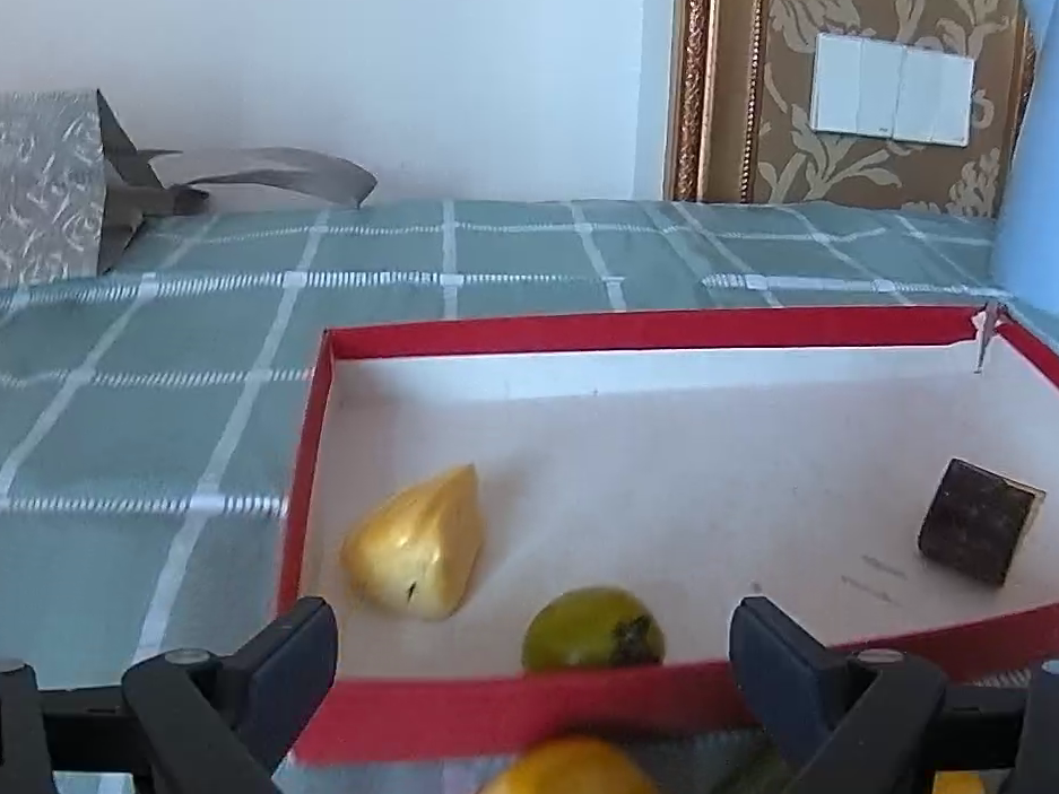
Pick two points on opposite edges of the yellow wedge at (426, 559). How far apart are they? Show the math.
Physical size: about 3.8 cm
Edges: (398, 493), (450, 615)
Size in pixels = sqrt((450 - 398)^2 + (615 - 493)^2) = 133 px
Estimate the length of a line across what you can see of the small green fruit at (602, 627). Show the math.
Physical size: about 3.3 cm
Edges: (525, 634), (657, 623)
Size in pixels = sqrt((657 - 525)^2 + (634 - 623)^2) = 132 px
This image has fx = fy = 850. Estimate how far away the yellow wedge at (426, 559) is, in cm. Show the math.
Distance = focal length * physical size / size in pixels = 850 * 3.8 / 133 = 24.3 cm
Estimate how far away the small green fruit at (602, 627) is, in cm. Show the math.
Distance = focal length * physical size / size in pixels = 850 * 3.3 / 132 = 21.2 cm
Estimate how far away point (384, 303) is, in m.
0.452
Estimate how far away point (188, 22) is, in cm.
68.0
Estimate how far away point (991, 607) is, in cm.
24.3
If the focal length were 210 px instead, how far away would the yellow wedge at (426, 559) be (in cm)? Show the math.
Distance = focal length * physical size / size in pixels = 210 * 3.8 / 133 = 6.0 cm
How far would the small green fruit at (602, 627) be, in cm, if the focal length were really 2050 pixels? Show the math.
Distance = focal length * physical size / size in pixels = 2050 * 3.3 / 132 = 51.2 cm
